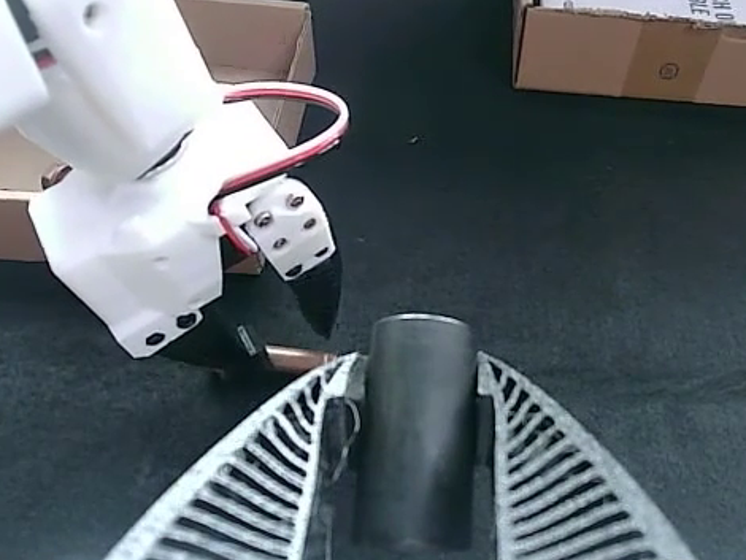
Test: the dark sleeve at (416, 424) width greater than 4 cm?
No
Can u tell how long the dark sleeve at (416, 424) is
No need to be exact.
4 cm
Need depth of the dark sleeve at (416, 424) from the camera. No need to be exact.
12 cm
